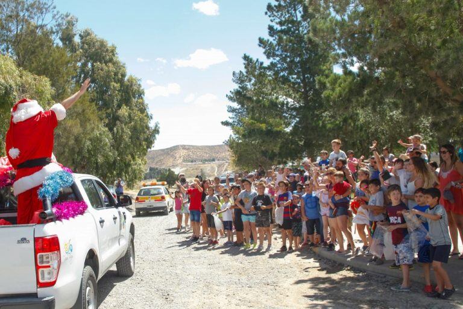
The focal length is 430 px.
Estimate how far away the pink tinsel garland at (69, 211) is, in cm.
482.4
